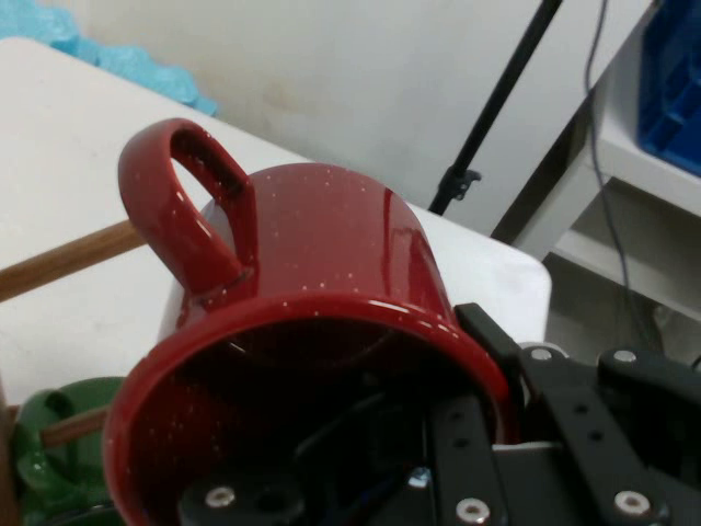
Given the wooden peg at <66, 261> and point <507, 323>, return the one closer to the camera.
wooden peg at <66, 261>
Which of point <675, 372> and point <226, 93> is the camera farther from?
point <226, 93>
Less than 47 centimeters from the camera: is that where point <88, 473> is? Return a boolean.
true
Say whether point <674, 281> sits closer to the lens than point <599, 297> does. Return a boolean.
true
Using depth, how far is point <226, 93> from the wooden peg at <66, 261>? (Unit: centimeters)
94.8
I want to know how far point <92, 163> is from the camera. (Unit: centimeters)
57.9
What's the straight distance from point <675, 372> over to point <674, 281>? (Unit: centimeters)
115.0
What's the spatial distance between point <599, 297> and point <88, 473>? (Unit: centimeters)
135.1
